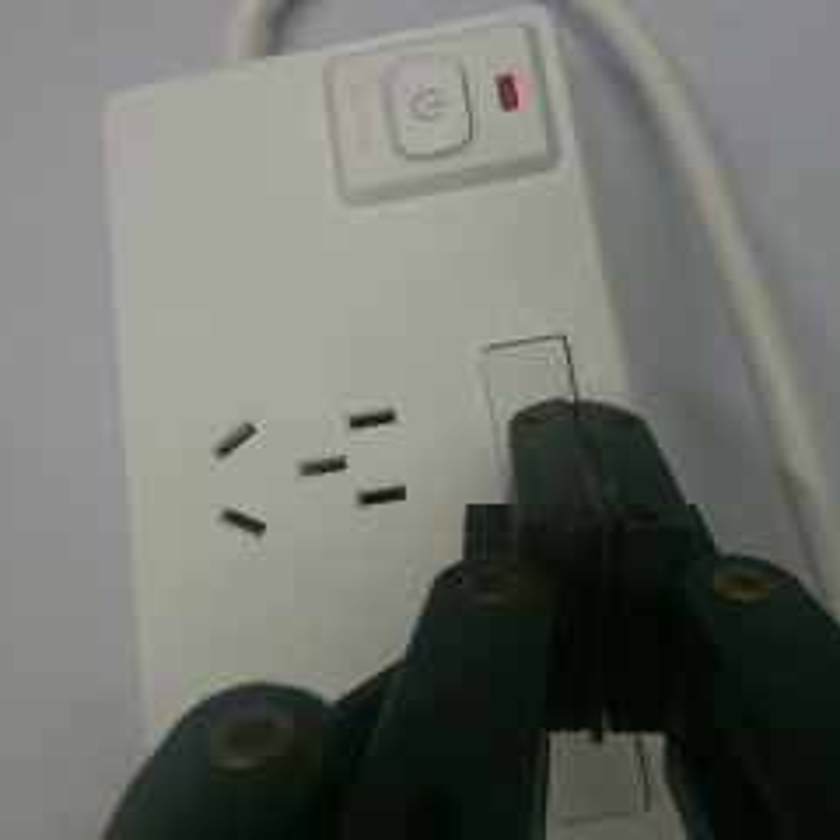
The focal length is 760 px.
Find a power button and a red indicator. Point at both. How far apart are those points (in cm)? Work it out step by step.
Power button: pixel (414, 110), depth ≈ 12.9 cm
Red indicator: pixel (512, 92), depth ≈ 12.9 cm
Offset in the image plane ≈ 1.7 cm
Depth offset = 12.9 - 12.9 = 0.0 cm
Total distance = √(offset in the image plane² + depth offset²) = √(1.7² + 0.0²) = 1.7 cm
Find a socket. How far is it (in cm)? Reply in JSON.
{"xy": [309, 467], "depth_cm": 12.3}
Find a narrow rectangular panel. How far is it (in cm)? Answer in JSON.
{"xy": [526, 376], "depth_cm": 12.2}
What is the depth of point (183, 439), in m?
0.127
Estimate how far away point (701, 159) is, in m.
0.136
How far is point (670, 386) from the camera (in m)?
0.144
